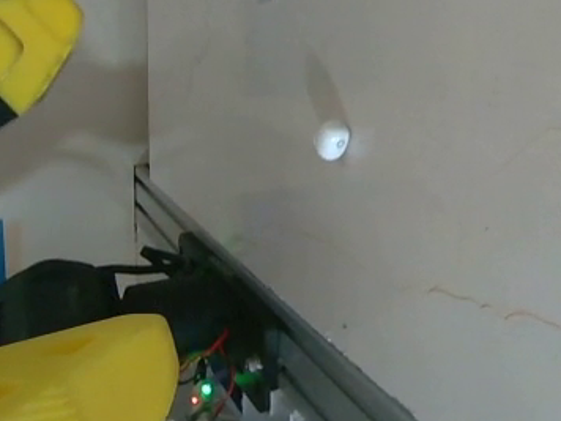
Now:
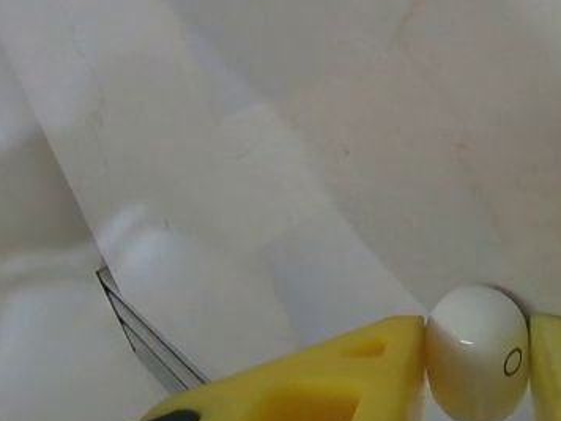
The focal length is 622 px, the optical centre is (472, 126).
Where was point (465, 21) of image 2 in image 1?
[334, 48]
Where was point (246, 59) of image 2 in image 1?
[280, 46]
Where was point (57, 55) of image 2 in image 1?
[185, 24]
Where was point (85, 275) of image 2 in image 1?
[126, 165]
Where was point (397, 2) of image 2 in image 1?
[323, 40]
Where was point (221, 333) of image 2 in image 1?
[217, 184]
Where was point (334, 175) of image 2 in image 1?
[294, 91]
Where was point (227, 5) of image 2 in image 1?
[280, 27]
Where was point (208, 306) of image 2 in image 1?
[216, 168]
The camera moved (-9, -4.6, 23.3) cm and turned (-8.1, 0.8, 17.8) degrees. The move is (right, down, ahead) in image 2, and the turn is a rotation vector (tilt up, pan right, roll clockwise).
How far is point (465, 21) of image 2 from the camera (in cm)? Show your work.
Match in image 1: (334, 48)
Lens distortion: small
Corrected for the turn = (334, 48) rotated by (8.1, -0.8, -17.8) degrees = (290, 7)
Disparity in x = 290 - 465 = -175 px
Pixels from centre = 290 - 472 = -182 px
Depth = (focal length × move right - pixels from centre × move ahead) / disparity = (622 × (-9) - (-182) × 23.3) / (-175) = (-5598 - (-4240.6)) / (-175) = -1357.4 / (-175) = 7.8 cm
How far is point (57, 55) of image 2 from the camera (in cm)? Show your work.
Match in image 1: (185, 24)
Lens distortion: too large to triangulate
Depth by eye ≈ 27.7 cm
